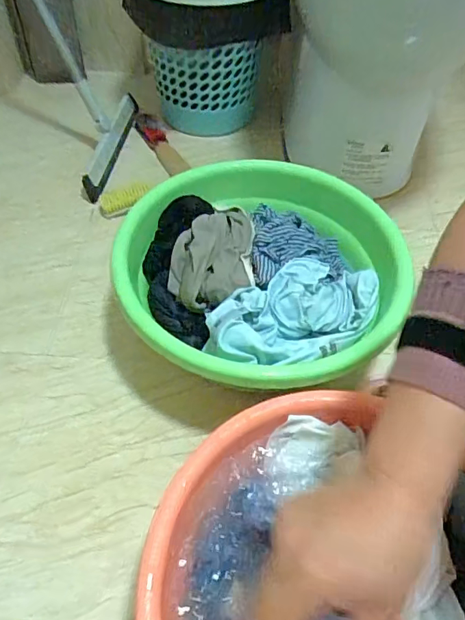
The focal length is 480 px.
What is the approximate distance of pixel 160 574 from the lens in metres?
0.42

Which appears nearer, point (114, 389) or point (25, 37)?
point (114, 389)

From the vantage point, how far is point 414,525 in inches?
11.21

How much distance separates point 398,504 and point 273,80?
814 mm

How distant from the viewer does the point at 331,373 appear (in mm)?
501

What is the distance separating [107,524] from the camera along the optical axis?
522mm

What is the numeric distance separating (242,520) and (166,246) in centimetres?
35.0

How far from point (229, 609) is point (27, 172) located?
2.538ft

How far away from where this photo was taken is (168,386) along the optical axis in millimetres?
630

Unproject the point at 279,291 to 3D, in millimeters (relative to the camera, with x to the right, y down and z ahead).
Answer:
(57, -22, 582)

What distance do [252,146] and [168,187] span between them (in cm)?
39.4

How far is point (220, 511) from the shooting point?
1.473 feet

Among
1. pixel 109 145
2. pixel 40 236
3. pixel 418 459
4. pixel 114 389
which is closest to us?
pixel 418 459

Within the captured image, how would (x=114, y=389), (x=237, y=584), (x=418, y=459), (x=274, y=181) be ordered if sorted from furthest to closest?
(x=274, y=181) > (x=114, y=389) > (x=237, y=584) > (x=418, y=459)

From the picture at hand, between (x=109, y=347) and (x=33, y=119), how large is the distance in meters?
0.59

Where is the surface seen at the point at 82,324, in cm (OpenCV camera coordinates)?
(-21.1, 2.1, 67.8)

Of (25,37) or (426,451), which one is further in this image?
(25,37)

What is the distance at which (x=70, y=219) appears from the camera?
2.614ft

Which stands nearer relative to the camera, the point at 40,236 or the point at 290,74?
the point at 40,236

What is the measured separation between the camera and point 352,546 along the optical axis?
270 millimetres

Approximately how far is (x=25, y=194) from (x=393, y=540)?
79.4 cm

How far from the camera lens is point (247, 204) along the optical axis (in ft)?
2.37

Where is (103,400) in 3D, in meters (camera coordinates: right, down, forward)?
(-0.162, 0.114, 0.607)
